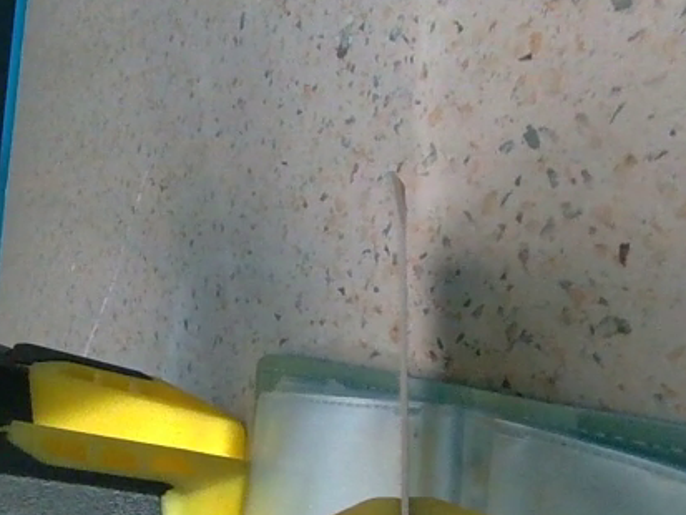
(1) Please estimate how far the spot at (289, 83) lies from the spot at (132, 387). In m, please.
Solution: 0.099 m
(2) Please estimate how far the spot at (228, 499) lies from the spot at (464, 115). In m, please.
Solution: 0.101 m
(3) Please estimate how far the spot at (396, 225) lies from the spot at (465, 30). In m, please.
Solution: 0.044 m
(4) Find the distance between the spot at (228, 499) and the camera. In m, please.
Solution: 0.150 m
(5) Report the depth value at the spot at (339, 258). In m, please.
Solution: 0.165 m
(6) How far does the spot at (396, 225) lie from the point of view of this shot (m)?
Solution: 0.147 m
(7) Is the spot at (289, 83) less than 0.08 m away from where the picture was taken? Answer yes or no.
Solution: no
